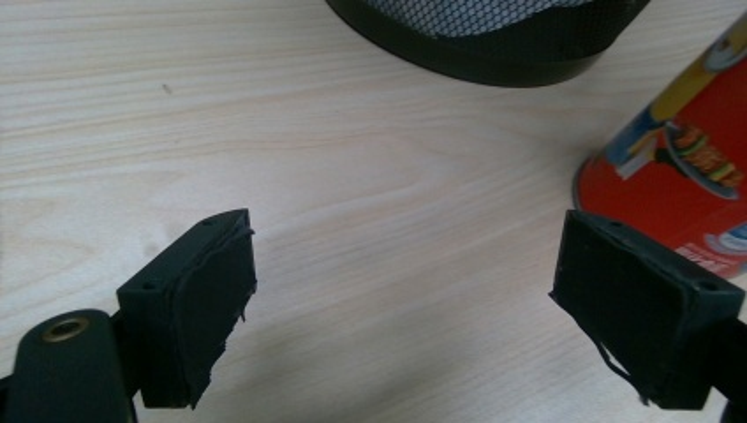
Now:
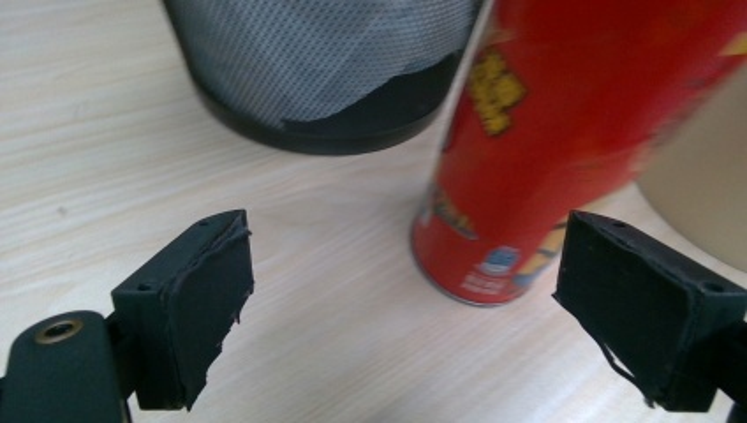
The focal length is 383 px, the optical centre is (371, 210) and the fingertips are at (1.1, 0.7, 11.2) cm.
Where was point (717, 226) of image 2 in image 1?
out of view
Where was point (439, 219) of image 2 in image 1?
[667, 168]
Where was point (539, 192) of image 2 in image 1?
out of view
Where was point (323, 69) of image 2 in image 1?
out of view
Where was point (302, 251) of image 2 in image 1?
[447, 185]
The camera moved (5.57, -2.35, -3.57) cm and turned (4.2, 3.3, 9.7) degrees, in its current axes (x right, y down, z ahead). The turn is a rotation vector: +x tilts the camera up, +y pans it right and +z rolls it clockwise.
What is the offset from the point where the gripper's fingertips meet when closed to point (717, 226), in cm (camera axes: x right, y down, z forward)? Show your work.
Match in image 1: out of view, so can't triangulate
Estimated depth ≈ 21.1 cm
Right of the camera ≈ 19.3 cm
Down from the camera ≈ 0.9 cm
Offset = (right, down, depth) - fingertips = (19.3, 0.9, 21.1) - (1.1, 0.7, 11.2) = (18.2, 0.2, 9.9) cm
Would the fingertips close on that exact spot? no
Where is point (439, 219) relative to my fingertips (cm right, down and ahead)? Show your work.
Match in image 1: (667, 168)
Lens distortion: small
With the camera's turn undone = (667, 168) rotated by (-4.2, -3.3, -9.7) degrees = (622, 152)
Shift in x = 622 - 439 = 183 px
Pixels from centre = 622 - 371 = 251 px
Depth = (focal length · move right - pixels from centre · move ahead) / shift = (383 · 5.57 - 251 · (-3.57)) / 183 = (2133.31 - (-896.07)) / 183 = 3029.38 / 183 = 16.6 cm
Right of the camera = (x - centre x) · depth / focal length = (439 - 371) · 16.6 / 383 = 2.9 cm
Down from the camera = (y - centre y) · depth / focal length = (219 - 210) · 16.6 / 383 = 0.4 cm
Offset = (right, down, depth) - fingertips = (2.9, 0.4, 16.6) - (1.1, 0.7, 11.2) = (1.8, -0.3, 5.4) cm
Would the fingertips close on that exact spot? no
